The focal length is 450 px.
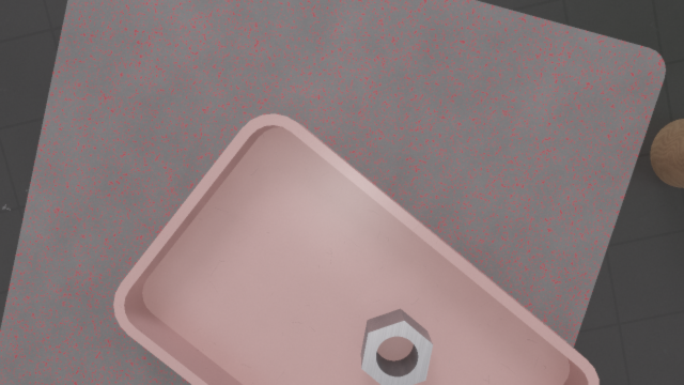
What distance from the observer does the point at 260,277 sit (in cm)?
23.4

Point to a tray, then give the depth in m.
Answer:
(315, 279), 0.233 m

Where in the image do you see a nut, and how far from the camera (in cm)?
[405,366], 22.7 cm

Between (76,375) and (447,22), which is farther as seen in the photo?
(76,375)

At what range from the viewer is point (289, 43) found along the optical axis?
0.226 meters

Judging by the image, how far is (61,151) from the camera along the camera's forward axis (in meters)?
0.234

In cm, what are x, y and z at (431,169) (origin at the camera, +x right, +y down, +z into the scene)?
(4.6, -1.2, 23.0)

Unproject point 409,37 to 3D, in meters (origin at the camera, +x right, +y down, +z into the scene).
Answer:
(0.034, -0.077, 0.224)

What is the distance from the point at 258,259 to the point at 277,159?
0.173 feet

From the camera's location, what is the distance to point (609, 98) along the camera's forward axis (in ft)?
0.736

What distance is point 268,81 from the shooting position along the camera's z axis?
0.228 metres

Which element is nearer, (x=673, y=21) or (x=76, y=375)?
(x=673, y=21)

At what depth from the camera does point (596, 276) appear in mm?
233

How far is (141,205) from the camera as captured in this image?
235mm

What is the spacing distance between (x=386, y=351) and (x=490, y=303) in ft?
0.196

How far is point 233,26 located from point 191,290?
0.138 metres

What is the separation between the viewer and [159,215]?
0.236m

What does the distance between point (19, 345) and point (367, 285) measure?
0.631 feet
